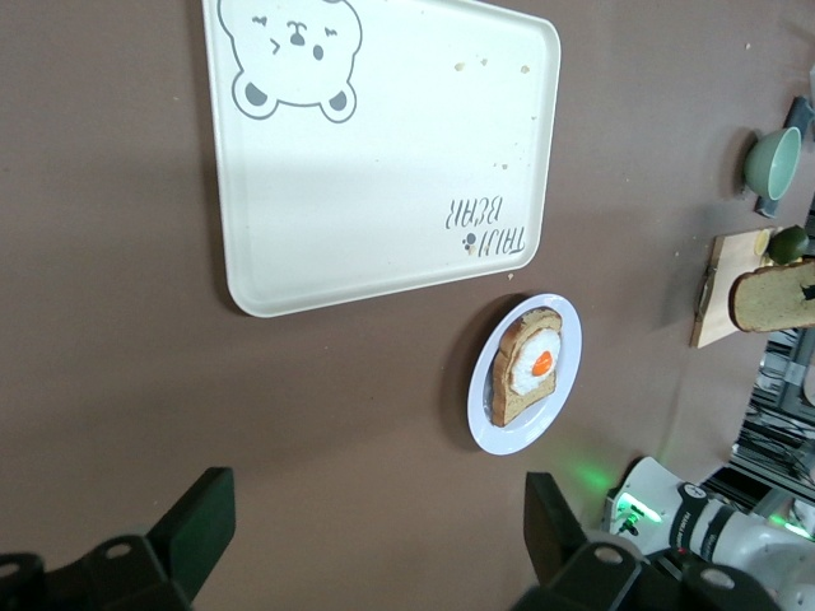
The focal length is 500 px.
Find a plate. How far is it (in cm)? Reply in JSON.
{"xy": [527, 427], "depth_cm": 66.9}
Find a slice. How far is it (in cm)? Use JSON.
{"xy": [525, 376], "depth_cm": 60.3}
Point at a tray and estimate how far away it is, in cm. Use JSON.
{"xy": [383, 127], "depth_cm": 43.7}
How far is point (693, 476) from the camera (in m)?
1.311
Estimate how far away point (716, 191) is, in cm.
90.6
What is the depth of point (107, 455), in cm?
36.9
